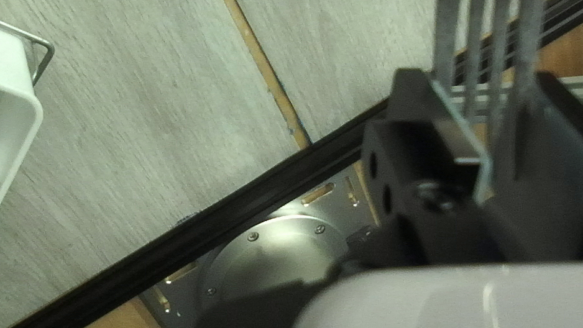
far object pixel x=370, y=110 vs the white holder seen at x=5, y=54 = Pixel x=370, y=110.
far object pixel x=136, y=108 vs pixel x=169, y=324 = Pixel x=169, y=324.
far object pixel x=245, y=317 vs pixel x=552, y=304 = Pixel x=245, y=317.
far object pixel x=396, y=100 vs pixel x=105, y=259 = Pixel x=105, y=259.
